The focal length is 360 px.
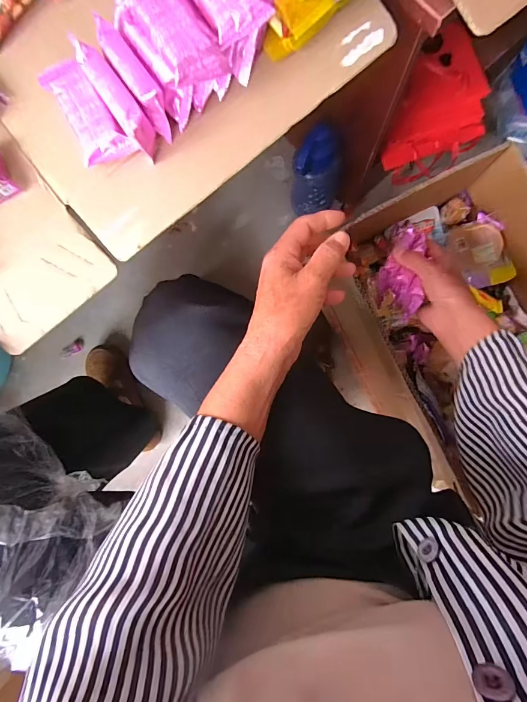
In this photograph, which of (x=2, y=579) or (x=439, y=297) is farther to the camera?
(x=439, y=297)

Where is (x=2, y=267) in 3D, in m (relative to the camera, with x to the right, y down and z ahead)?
(-0.241, -0.077, 0.328)

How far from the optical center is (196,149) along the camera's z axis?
0.319 metres

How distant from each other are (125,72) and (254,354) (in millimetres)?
246

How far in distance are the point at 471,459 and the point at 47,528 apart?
427mm

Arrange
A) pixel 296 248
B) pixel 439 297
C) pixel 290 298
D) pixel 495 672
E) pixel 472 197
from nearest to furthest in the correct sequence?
pixel 495 672
pixel 290 298
pixel 296 248
pixel 439 297
pixel 472 197

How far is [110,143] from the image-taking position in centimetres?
30.4

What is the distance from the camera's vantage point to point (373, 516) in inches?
11.76

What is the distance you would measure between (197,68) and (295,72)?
94 mm

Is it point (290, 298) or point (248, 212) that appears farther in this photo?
point (248, 212)

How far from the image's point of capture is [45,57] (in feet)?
1.077

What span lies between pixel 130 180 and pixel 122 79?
2.86 inches

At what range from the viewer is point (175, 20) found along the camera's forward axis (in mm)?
259

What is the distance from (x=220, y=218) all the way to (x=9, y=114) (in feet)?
1.738

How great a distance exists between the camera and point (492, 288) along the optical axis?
0.613m

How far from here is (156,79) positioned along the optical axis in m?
0.287

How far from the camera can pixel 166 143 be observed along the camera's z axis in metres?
0.315

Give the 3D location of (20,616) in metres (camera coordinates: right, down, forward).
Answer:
(-0.208, 0.227, 0.305)

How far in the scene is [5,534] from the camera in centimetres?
31.3

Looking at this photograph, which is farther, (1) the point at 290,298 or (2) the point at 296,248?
(2) the point at 296,248

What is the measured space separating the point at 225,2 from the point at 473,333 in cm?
36.5

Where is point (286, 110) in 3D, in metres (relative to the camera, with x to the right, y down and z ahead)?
(0.020, -0.211, 0.312)

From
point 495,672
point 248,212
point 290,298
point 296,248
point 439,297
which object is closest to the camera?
point 495,672
